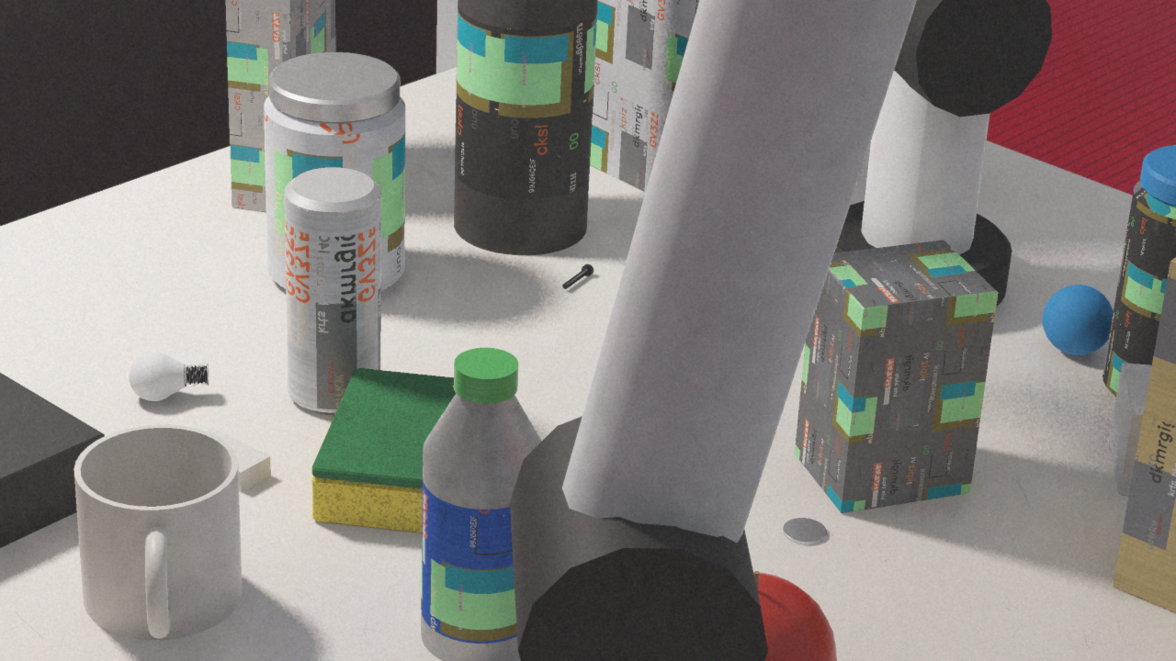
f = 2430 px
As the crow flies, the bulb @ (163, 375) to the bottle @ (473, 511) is 0.31 meters.
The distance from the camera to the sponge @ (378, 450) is 1.28 meters.
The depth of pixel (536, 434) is 1.15 meters.
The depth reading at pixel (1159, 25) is 4.07 meters.
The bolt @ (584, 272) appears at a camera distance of 1.54 meters.
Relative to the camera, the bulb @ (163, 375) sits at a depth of 1.37 meters.
